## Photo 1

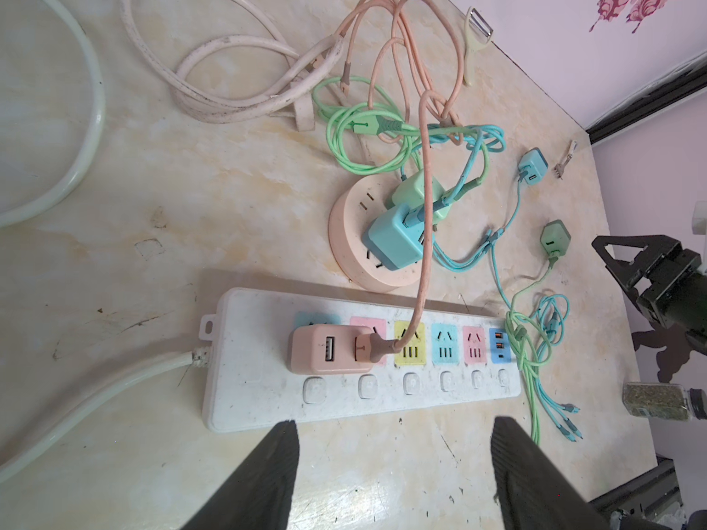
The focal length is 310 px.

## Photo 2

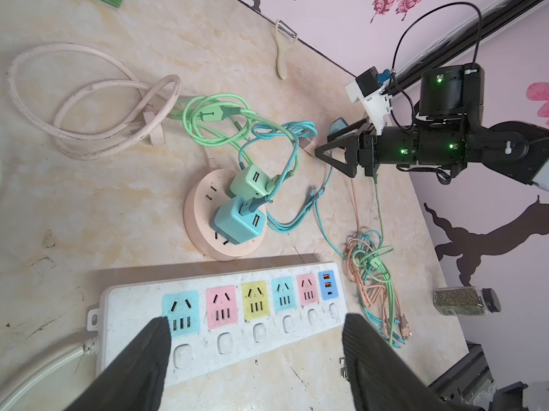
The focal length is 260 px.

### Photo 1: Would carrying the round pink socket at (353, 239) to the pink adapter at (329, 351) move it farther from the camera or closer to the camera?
closer

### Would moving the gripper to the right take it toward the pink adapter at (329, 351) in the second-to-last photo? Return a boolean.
False

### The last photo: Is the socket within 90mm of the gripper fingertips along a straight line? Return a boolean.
False

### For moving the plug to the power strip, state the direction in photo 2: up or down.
down

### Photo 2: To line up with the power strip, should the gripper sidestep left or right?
left

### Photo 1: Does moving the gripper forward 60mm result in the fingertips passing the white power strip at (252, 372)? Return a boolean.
False

